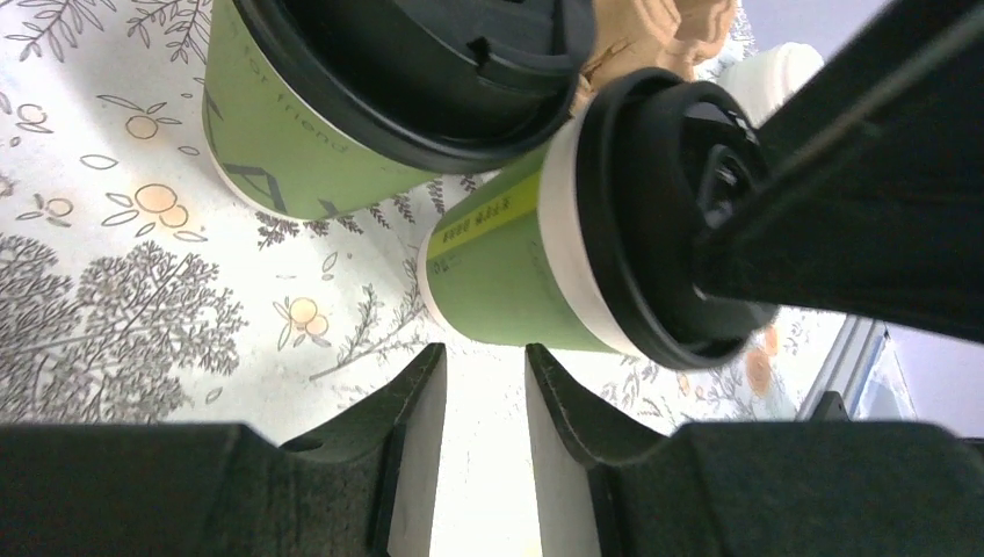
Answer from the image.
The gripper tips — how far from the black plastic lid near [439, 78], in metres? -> That's about 0.082 metres.
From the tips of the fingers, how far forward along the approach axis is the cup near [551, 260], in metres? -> Still 0.009 metres.
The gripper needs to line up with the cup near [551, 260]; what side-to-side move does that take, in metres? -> Roughly 0.017 metres right for the cup near [551, 260].
